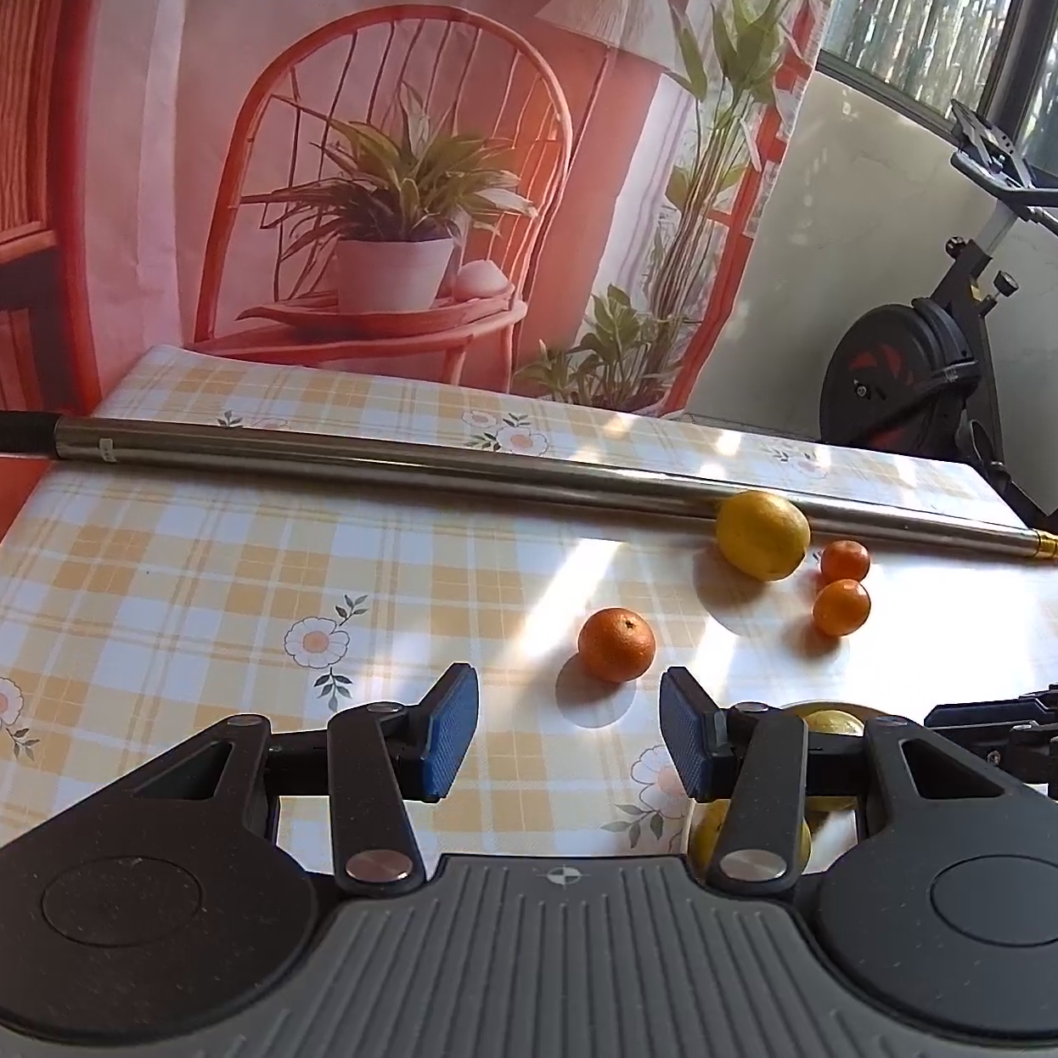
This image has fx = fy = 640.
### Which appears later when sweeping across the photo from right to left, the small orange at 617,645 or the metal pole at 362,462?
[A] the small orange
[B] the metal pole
B

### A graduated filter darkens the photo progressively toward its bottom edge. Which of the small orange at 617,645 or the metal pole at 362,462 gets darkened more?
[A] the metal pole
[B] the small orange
B

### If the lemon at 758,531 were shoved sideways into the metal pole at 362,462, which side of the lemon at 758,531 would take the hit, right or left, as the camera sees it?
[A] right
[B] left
B

